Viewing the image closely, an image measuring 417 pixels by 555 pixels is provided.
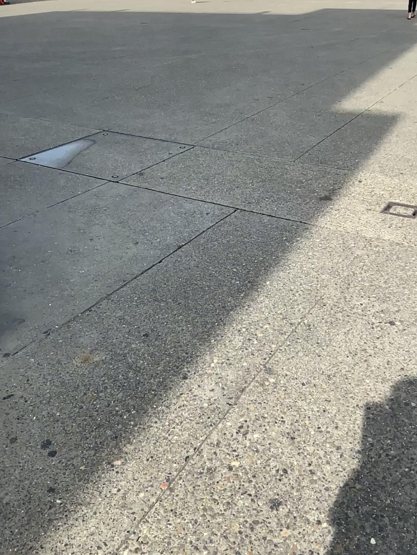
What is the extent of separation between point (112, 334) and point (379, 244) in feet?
5.87

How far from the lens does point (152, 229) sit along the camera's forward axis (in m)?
3.58

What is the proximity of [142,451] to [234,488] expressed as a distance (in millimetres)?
363

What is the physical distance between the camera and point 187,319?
2.62 m

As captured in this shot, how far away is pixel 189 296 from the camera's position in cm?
281

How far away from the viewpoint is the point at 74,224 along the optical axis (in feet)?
12.0

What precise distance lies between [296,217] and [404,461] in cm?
218

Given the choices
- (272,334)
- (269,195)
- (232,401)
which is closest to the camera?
(232,401)

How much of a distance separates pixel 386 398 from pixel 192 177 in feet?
9.36

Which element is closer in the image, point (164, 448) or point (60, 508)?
point (60, 508)

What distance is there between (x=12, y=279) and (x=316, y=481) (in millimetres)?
2047

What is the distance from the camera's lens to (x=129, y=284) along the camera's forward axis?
294 cm

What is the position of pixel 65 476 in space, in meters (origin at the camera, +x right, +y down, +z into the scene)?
(-0.49, 0.68, 1.82)

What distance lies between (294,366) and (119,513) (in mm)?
957

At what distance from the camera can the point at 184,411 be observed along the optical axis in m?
2.08

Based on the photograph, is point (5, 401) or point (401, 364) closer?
point (5, 401)

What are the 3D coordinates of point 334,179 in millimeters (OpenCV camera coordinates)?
(1042, -809, 4375)

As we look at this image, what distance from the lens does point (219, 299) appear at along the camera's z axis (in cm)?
278

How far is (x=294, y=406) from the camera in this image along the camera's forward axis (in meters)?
2.08

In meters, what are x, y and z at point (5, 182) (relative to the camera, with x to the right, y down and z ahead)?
(-1.68, -0.79, 4.42)

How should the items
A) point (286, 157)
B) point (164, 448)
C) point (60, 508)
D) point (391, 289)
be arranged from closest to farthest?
point (60, 508)
point (164, 448)
point (391, 289)
point (286, 157)

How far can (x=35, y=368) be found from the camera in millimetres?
2318

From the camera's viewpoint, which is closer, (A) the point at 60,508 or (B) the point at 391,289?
(A) the point at 60,508
